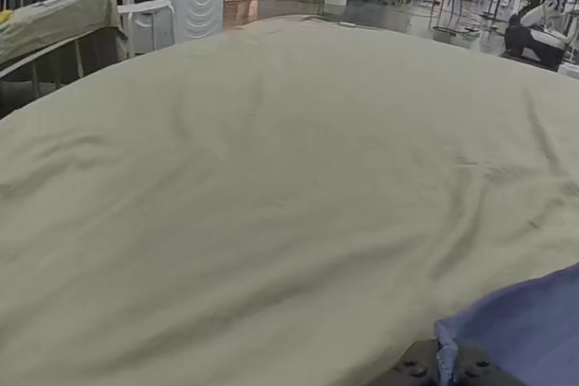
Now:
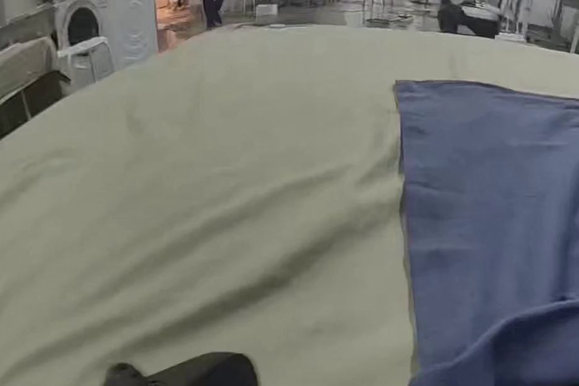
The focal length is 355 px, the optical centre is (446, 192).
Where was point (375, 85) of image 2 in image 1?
[448, 121]
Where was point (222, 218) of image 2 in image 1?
[270, 285]
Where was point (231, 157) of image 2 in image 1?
[285, 194]
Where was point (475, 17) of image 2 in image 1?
[542, 42]
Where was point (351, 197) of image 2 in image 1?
[422, 282]
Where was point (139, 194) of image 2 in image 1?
[174, 224]
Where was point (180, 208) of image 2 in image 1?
[221, 257]
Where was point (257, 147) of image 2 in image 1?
[316, 187]
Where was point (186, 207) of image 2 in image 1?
[228, 258]
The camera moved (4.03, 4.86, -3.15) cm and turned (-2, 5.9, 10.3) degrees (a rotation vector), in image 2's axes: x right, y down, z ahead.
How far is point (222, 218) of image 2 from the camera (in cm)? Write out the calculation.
In image 1: (270, 285)
Lens distortion: too large to triangulate
Depth ≈ 20.7 cm
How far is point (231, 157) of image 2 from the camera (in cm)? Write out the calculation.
In image 1: (285, 194)
Lens distortion: too large to triangulate
Depth ≈ 27.5 cm
